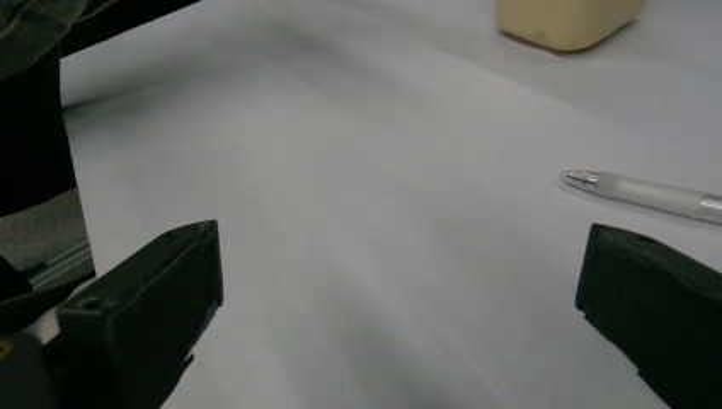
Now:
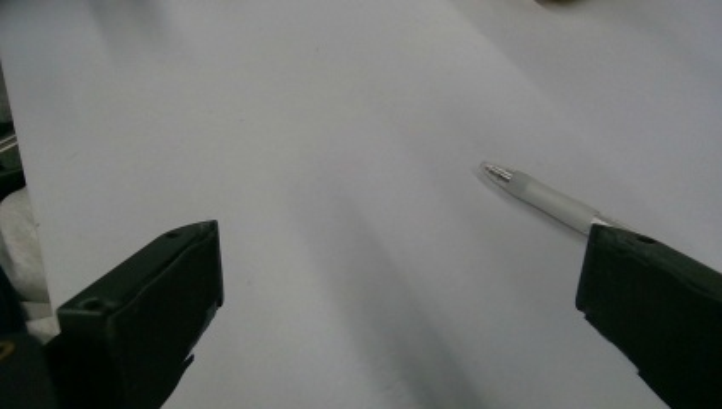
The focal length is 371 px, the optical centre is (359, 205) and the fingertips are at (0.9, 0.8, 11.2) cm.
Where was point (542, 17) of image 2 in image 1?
[567, 65]
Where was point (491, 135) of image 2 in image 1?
[560, 152]
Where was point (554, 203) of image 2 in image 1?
[652, 195]
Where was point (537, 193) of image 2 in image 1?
[631, 189]
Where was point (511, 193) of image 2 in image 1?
[601, 195]
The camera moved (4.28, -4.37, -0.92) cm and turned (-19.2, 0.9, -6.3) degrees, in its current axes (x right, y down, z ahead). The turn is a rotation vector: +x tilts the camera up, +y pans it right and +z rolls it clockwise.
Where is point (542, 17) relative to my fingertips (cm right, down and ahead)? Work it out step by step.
Same point in image 1: (567, 65)
Lens distortion: small
Corrected for the turn = (567, 65) rotated by (19.2, -0.9, 6.3) degrees = (625, -71)
Parallax in y = -71 - 17 = -88 px
Pixels from centre = -71 - 205 = -276 px
Depth = (focal length * move down - pixels from centre * move ahead) / parallax = (371 * (-4.37) - (-276) * (-0.92)) / (-88) = (-1621.27 - 253.92) / (-88) = -1875.19 / (-88) = 21.3 cm
Right of the camera ~ 10.7 cm
Down from the camera ~ -11.0 cm
From the fingertips = (right, down, depth) - fingertips = (10.7, -11.0, 21.3) - (0.9, 0.8, 11.2) = (9.8, -11.8, 10.1) cm
If I closed now, would that point be between the fingertips? no
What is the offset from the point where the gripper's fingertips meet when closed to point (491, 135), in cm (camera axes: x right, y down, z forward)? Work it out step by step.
Same point in image 1: (560, 152)
Lens distortion: small
Corrected for the turn = (560, 152) rotated by (19.2, -0.9, 6.3) degrees = (585, 40)
Parallax in y = 40 - 135 = -95 px
Pixels from centre = 40 - 205 = -165 px
Depth = (focal length * move down - pixels from centre * move ahead) / parallax = (371 * (-4.37) - (-165) * (-0.92)) / (-95) = (-1621.27 - 151.8) / (-95) = -1773.07 / (-95) = 18.7 cm
Right of the camera = (x - centre x) * depth / focal length = (491 - 359) * 18.7 / 371 = 6.7 cm
Down from the camera = (y - centre y) * depth / focal length = (135 - 205) * 18.7 / 371 = -3.5 cm
From the fingertips = (right, down, depth) - fingertips = (6.7, -3.5, 18.7) - (0.9, 0.8, 11.2) = (5.8, -4.3, 7.5) cm
If I closed now, would that point be between the fingertips? no
